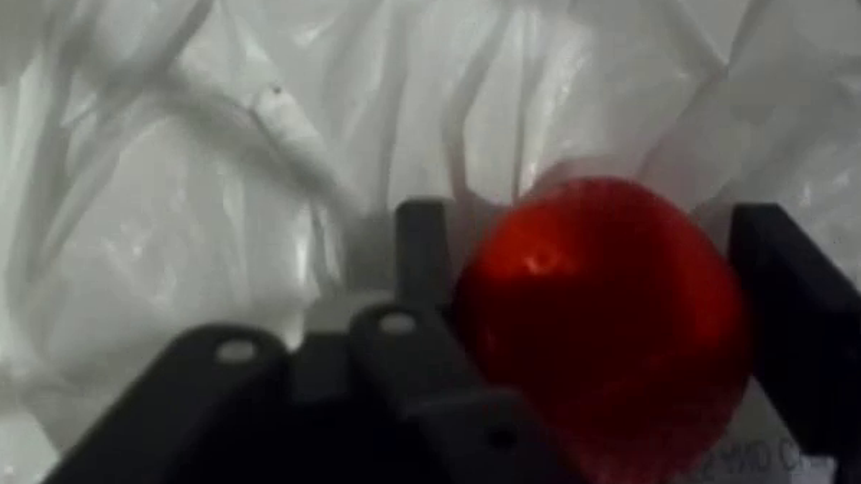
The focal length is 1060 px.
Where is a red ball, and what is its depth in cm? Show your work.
Pixel: (598, 298)
Opposite edges: (505, 218), (725, 429)
Size in the image = sqrt((725 - 505)^2 + (429 - 218)^2) = 305 px
Actual size ≈ 4.1 cm
Depth = focal length * actual size / size in the image = 1060 * 4.1 / 305 = 14.2 cm
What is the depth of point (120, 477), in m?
0.097
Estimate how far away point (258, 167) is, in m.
0.169
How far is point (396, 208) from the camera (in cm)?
17.0
